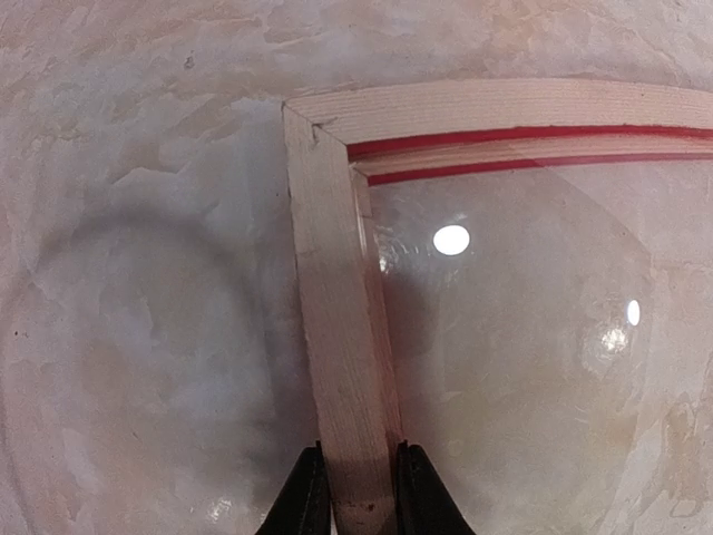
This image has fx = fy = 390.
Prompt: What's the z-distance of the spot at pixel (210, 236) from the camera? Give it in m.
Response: ~0.110 m

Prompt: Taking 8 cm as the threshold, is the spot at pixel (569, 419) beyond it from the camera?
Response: yes

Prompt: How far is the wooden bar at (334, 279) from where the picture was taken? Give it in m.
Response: ~0.088 m

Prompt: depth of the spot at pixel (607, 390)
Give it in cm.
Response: ~10.2 cm

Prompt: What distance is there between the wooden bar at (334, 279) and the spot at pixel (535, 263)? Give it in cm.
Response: ~6.0 cm

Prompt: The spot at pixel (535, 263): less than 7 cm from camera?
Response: no

